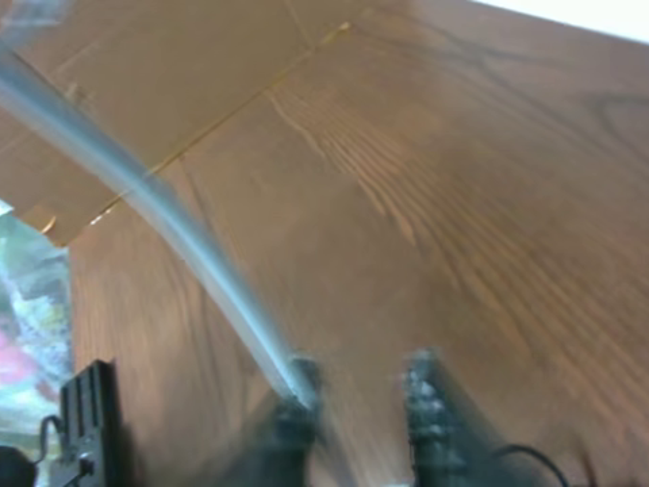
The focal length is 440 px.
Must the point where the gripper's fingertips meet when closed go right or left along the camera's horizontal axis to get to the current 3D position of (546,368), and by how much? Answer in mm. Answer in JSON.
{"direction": "right", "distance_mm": 166}

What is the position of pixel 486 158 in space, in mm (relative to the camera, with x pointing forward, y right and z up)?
(476, 180, 94)

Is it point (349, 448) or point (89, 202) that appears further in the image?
point (89, 202)

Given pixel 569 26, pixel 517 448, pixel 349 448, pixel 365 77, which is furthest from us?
pixel 365 77

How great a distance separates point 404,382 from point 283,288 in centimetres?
19.0

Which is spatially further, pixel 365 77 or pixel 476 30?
pixel 365 77

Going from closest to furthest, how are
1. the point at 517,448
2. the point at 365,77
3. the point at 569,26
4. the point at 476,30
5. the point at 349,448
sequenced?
the point at 517,448, the point at 349,448, the point at 569,26, the point at 476,30, the point at 365,77

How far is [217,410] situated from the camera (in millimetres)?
457

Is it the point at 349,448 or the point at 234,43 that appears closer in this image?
the point at 349,448

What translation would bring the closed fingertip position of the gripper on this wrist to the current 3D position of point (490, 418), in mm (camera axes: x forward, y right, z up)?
(233, 121, -100)

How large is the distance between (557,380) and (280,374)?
255 mm

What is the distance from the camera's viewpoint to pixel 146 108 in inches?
30.28

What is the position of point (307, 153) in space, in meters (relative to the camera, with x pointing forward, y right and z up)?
(0.641, -0.023, 0.131)

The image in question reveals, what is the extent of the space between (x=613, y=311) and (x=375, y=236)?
0.795 feet

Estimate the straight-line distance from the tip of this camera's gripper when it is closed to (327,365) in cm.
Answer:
33.9

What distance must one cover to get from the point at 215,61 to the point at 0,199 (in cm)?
42.5

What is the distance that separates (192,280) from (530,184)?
433 mm

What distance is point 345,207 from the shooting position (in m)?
0.54

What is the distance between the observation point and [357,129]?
2.032ft

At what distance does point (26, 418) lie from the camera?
3.400 feet

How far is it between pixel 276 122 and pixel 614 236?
21.08 inches

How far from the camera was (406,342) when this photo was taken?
397 mm

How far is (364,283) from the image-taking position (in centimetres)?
45.9

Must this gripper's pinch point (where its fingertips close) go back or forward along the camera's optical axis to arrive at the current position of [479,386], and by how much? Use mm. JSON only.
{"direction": "forward", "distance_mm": 250}

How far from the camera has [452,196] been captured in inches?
18.45

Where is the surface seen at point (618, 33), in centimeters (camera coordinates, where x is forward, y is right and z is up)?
(48.5, 34.4, 24.6)

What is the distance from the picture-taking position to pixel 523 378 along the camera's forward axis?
0.33 metres
